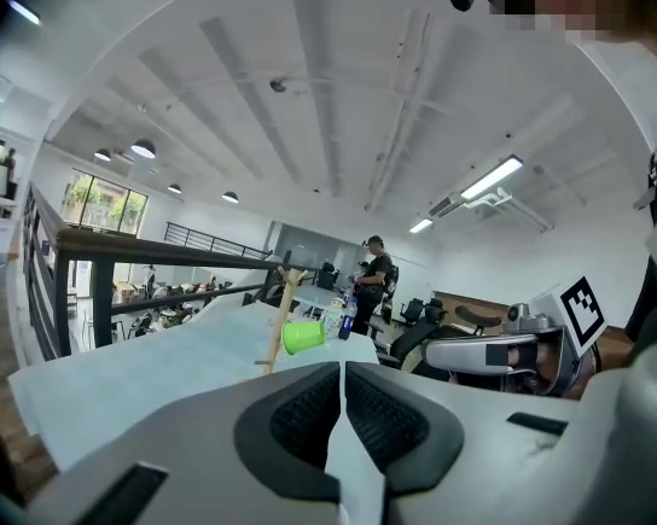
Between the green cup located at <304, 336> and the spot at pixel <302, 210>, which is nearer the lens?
green cup located at <304, 336>
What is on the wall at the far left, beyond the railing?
a window
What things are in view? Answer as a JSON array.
["cup", "table", "wooden stand", "bottle", "railing", "person", "office chair", "ceiling lights", "window", "black-and-white marker", "gripper"]
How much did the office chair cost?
I can't tell the chair's price from a photo.
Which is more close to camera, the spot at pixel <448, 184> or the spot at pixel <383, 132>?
spot at pixel <383, 132>
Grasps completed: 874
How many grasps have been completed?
874 grasps have been completed.
